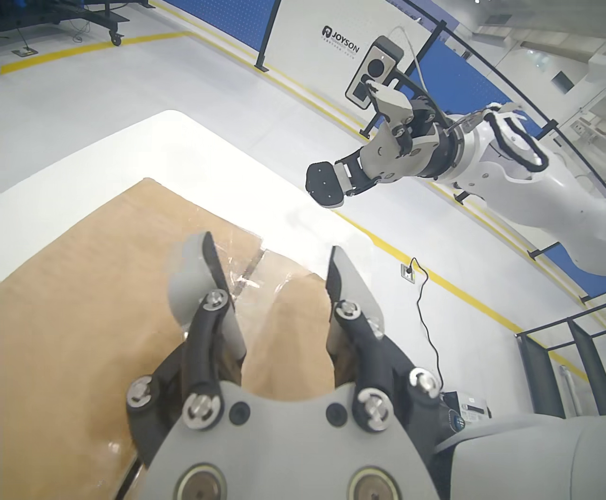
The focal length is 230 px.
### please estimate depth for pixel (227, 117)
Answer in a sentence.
From the viewpoint of this photo, pixel (227, 117) is 167.1 centimeters away.

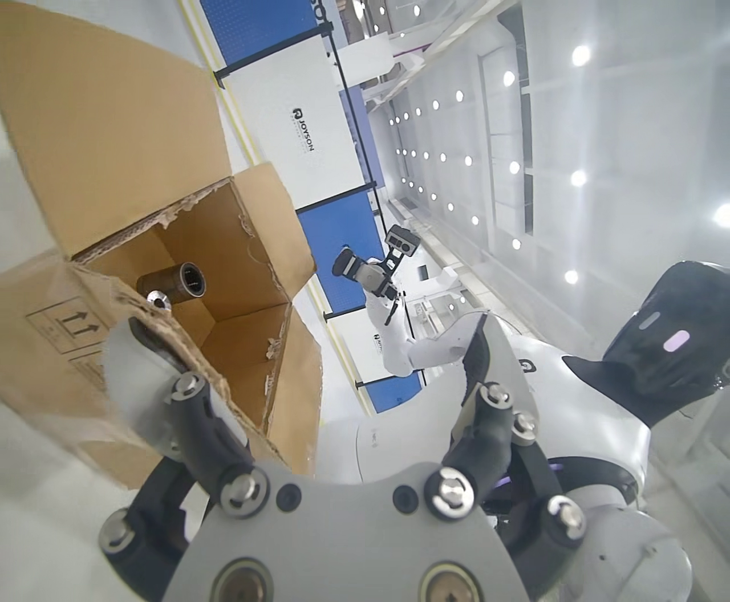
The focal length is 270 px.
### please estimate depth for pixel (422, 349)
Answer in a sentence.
From the viewpoint of this photo, pixel (422, 349) is 72.6 centimeters away.

